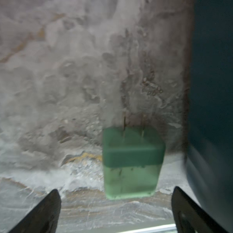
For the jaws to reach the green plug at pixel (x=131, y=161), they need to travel 1 cm to the right, 3 cm up and 0 cm back.
